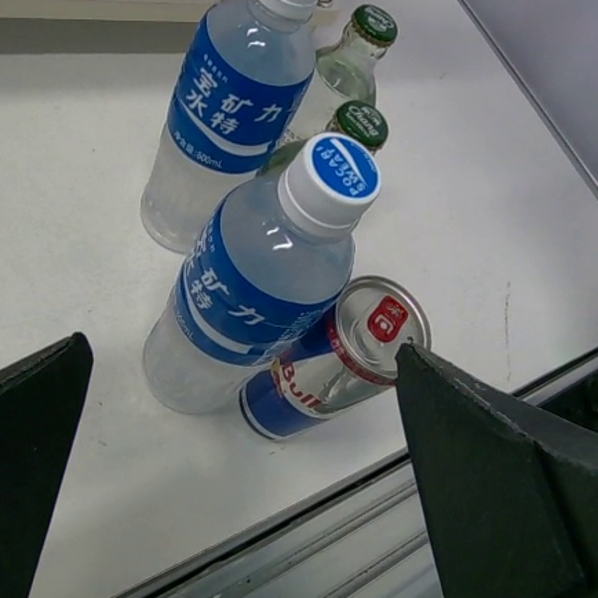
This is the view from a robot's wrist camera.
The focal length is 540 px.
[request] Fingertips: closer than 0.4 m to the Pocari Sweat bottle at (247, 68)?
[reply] yes
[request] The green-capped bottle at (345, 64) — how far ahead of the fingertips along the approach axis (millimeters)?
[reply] I'd say 213 mm.
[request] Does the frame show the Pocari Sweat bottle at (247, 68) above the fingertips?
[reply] Yes.
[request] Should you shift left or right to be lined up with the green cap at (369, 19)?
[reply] Going by the photo, right.
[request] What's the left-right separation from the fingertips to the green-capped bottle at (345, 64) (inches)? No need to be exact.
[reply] 2 in right, approximately.
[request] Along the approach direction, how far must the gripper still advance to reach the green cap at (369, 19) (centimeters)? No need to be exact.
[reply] 22 cm or so.
